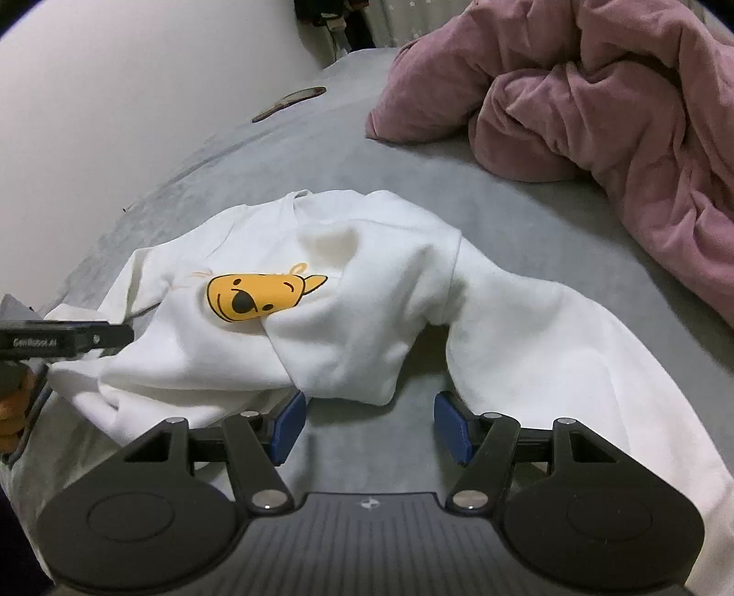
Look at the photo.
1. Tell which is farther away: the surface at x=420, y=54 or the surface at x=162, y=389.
surface at x=420, y=54
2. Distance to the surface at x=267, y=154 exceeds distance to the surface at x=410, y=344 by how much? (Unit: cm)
35.2
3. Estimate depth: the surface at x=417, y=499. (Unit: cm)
5.7
